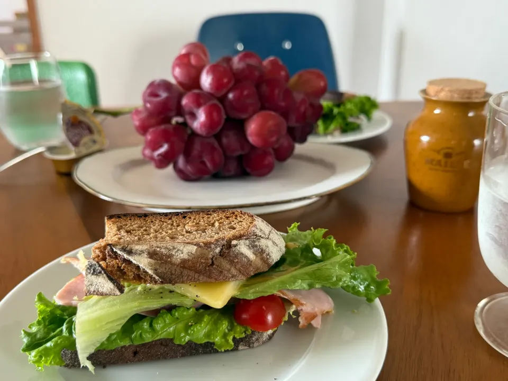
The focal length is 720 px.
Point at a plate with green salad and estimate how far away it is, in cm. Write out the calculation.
Pixel: (349, 119)
Edge pixels: (316, 123), (388, 115)
Size in pixels = sqrt((388 - 316)^2 + (123 - 115)^2) = 72 px
Actual size ≈ 7.5 cm
Distance = focal length * actual size / size in pixels = 720 * 7.5 / 72 = 75.0 cm
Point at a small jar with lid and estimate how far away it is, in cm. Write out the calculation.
Pixel: (446, 145)
Edge pixels: (436, 210), (457, 78)
Size in pixels = sqrt((457 - 436)^2 + (210 - 78)^2) = 134 px
Actual size ≈ 10.2 cm
Distance = focal length * actual size / size in pixels = 720 * 10.2 / 134 = 54.8 cm
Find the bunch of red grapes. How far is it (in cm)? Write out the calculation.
Pixel: (227, 114)
Edge pixels: (136, 128), (319, 101)
Size in pixels = sqrt((319 - 136)^2 + (128 - 101)^2) = 185 px
Actual size ≈ 15.3 cm
Distance = focal length * actual size / size in pixels = 720 * 15.3 / 185 = 59.5 cm
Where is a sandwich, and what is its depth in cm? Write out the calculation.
Pixel: (190, 289)
Edge pixels: (21, 334), (373, 265)
Size in pixels = sqrt((373 - 21)^2 + (334 - 265)^2) = 359 px
Actual size ≈ 20.9 cm
Distance = focal length * actual size / size in pixels = 720 * 20.9 / 359 = 41.9 cm
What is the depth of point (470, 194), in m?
0.550
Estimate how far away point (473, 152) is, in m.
0.537
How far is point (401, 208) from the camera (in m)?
0.573
